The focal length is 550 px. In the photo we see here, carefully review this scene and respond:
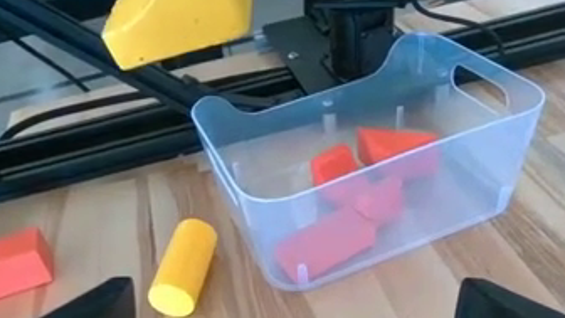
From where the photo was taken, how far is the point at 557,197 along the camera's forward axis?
0.379 m

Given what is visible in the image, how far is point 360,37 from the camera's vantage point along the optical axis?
0.476 metres

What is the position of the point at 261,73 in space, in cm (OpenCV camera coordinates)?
(-2.3, -8.6, 56.7)

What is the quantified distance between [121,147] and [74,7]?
402mm

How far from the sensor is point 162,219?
409 millimetres

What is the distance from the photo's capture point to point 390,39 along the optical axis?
48.3 cm

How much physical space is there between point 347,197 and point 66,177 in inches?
10.77

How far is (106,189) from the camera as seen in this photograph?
17.81 inches

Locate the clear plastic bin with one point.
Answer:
(375, 174)

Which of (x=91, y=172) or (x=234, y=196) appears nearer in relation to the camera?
(x=234, y=196)

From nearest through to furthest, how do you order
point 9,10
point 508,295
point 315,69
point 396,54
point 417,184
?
point 508,295
point 417,184
point 9,10
point 396,54
point 315,69

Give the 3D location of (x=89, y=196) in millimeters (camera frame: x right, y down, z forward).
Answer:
(-162, 31, 448)

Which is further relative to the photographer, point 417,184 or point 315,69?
point 315,69

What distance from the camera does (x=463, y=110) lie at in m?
0.409

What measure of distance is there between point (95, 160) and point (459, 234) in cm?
29.8

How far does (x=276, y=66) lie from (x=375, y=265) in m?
0.288

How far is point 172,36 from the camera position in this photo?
0.366 ft

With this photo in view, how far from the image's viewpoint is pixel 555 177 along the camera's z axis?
0.395 m
